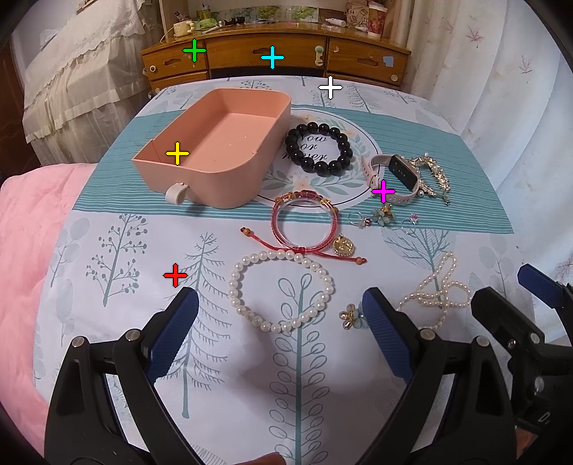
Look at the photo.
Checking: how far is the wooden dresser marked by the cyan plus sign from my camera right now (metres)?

0.695m.

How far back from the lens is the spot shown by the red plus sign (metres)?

Its depth is about 0.172m.

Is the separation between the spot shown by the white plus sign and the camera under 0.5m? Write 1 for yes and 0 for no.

1

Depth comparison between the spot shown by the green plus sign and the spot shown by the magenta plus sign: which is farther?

Probably the spot shown by the green plus sign.

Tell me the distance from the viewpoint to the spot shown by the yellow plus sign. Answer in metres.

It's about 0.246m away.

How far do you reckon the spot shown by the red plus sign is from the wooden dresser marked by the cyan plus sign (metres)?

Estimated: 0.888m.

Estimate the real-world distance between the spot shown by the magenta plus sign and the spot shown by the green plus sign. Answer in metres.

About 0.959m.

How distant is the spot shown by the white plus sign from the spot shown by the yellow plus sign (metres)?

About 0.320m.

